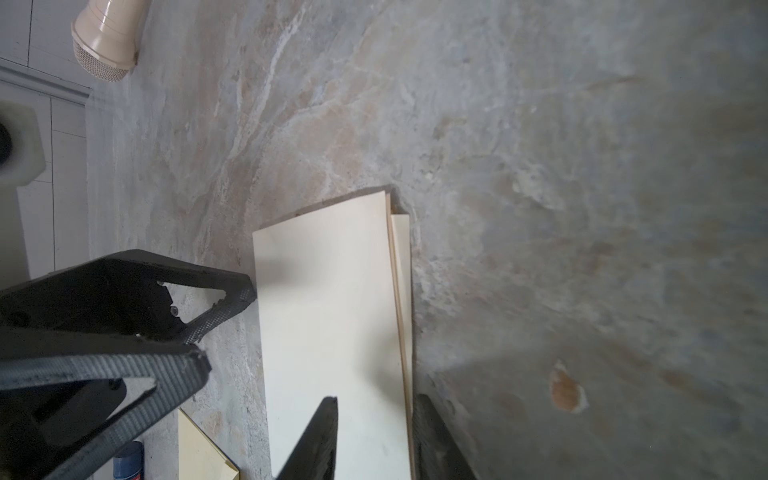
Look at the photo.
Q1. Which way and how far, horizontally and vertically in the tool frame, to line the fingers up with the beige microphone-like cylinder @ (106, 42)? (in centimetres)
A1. 26.6 cm left, 15.0 cm up

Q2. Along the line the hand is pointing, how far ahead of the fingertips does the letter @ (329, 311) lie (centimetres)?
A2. 3.8 cm

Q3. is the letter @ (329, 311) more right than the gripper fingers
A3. nope

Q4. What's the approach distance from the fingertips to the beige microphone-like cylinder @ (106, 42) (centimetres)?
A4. 28.2 cm

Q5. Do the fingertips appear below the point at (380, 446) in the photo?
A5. nope

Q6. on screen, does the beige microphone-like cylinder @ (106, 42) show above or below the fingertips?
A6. above

